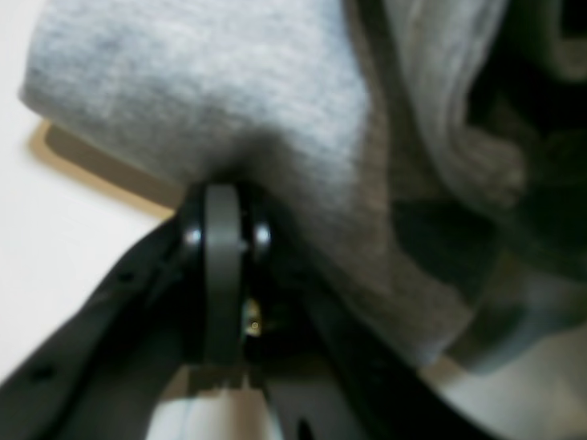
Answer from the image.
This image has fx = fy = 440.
(1) Estimate the true distance between the T-shirt at (212, 60) and point (226, 258). Reply in plain English.
Solution: Just about 4.7 centimetres.
(2) Estimate the true distance between point (129, 56) and point (146, 123). Reply in plain English.
Solution: Just about 1.6 centimetres.
(3) Estimate the true distance between point (584, 328) and point (354, 181). Reply in plain English.
Solution: Just about 7.8 centimetres.
(4) Estimate the true distance between point (317, 30) and point (128, 98). Reply in plain English.
Solution: Just about 4.8 centimetres.
(5) Depth reading at point (129, 56)? Reply in plain English.
Solution: Close to 9.9 centimetres.
(6) Check: the T-shirt at (212, 60) nearer than 5 centimetres to camera?
Solution: No
(7) Depth check: which is nearer the camera, point (584, 328) or point (128, 98)? Reply in plain English.
Solution: Point (128, 98) is closest.
